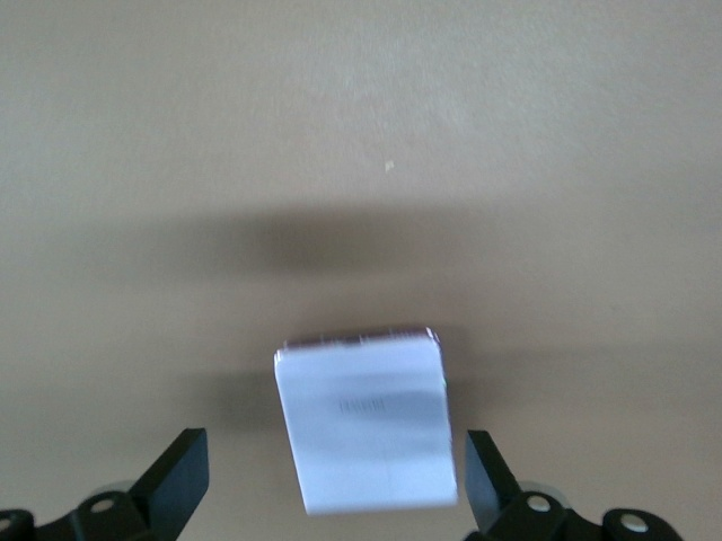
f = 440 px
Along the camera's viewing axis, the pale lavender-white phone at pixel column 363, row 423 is 0.20 m out.
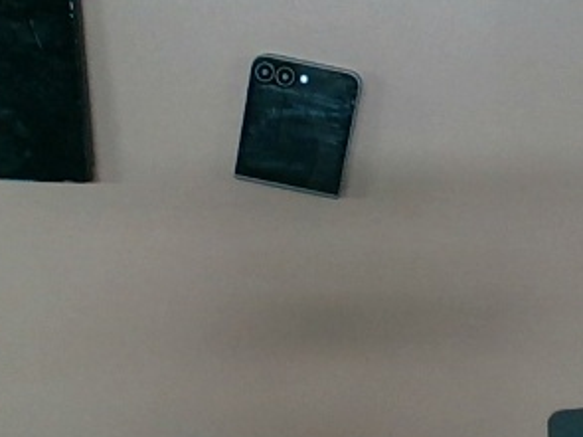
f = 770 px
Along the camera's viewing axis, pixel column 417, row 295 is 0.53 m out.
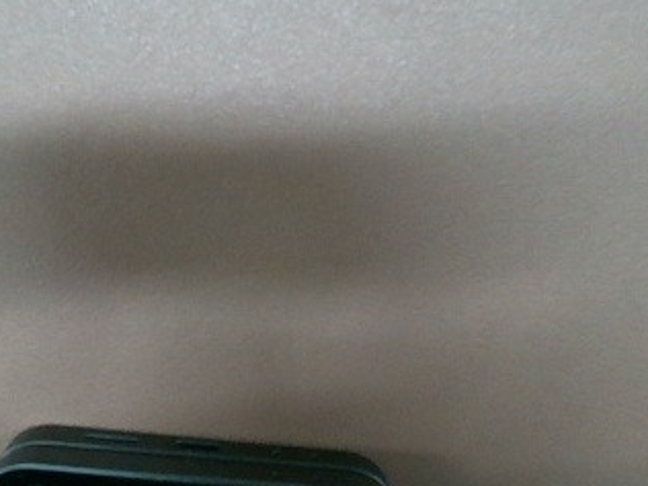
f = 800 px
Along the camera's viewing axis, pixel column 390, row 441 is 0.15 m out.
